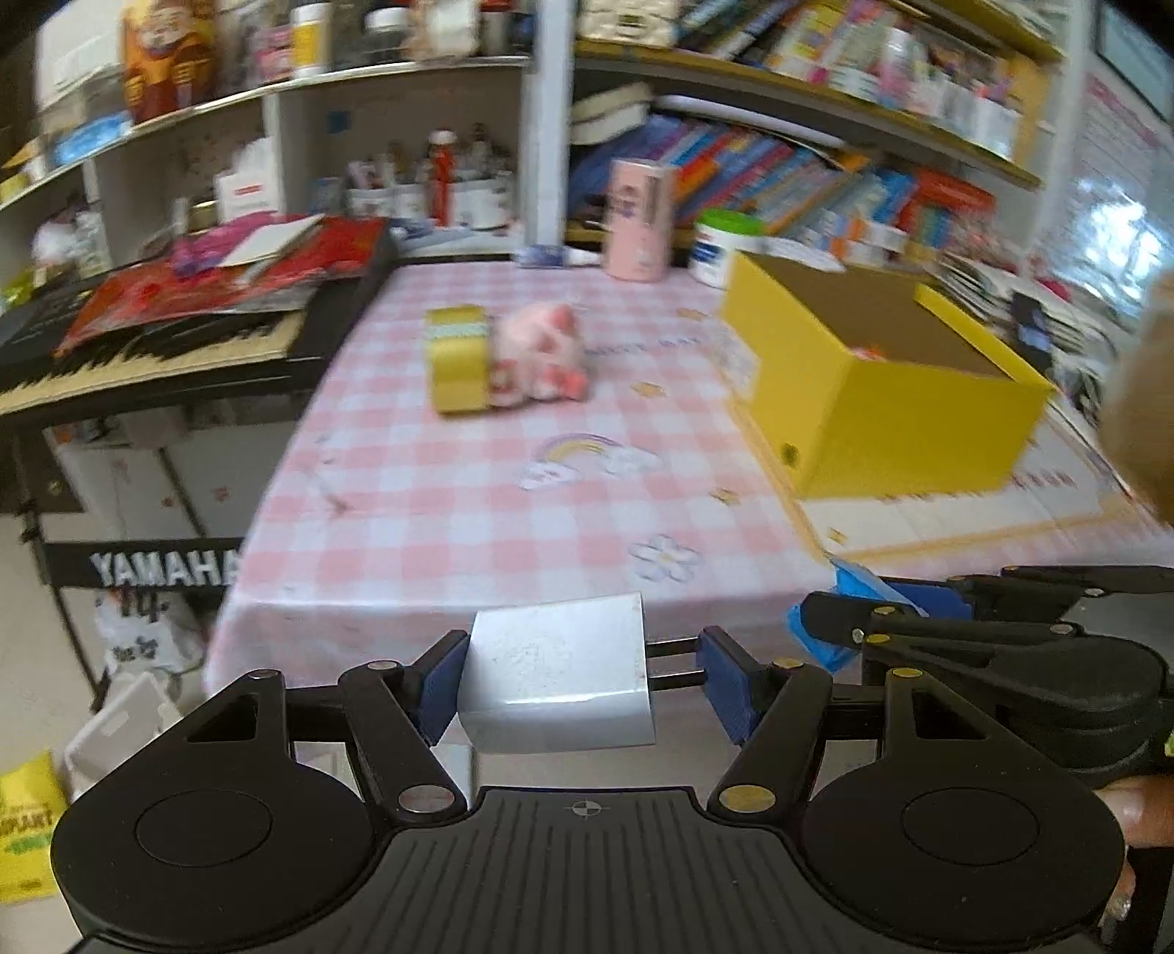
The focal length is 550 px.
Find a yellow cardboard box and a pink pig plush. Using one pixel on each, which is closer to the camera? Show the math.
Yellow cardboard box: at (882, 392), depth ≈ 31.8 cm
Pink pig plush: at (540, 359), depth ≈ 41.3 cm
Compare the depths: 31.8 < 41.3
Closer to the camera: yellow cardboard box
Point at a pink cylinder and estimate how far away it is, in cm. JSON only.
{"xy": [637, 223], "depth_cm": 63.4}
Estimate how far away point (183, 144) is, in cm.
68.8
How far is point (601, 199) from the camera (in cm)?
74.1
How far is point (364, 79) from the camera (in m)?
0.711
